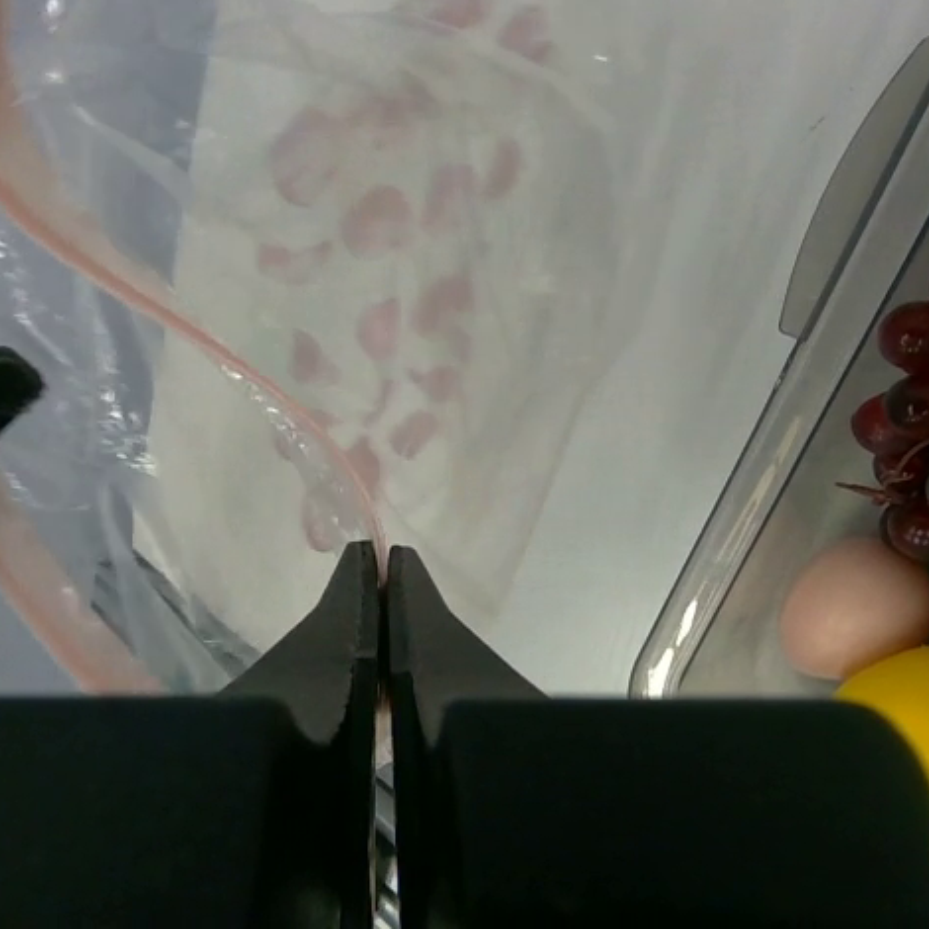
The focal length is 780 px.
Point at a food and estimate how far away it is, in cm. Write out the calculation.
Pixel: (862, 601)
Edges: (829, 550), (877, 658)
Apparent size = sqrt((877 - 829)^2 + (658 - 550)^2) = 118 px
Real size: about 4.1 cm
Distance from the camera = focal length * real size / apparent size = 780 * 4.1 / 118 = 27.1 cm
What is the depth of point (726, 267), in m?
0.345
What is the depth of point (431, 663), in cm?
8.9
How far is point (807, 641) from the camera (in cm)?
28.8
